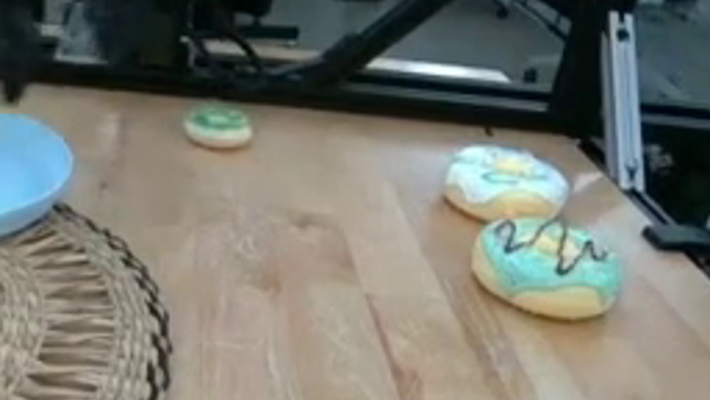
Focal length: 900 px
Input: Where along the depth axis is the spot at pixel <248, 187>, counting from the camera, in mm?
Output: 602 millimeters
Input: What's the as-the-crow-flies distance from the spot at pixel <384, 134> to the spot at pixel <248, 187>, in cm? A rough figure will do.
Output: 17 centimeters
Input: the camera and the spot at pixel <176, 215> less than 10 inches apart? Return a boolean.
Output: false
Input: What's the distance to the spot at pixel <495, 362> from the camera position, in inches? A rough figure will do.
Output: 18 inches
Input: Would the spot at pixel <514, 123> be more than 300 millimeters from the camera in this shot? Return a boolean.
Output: true
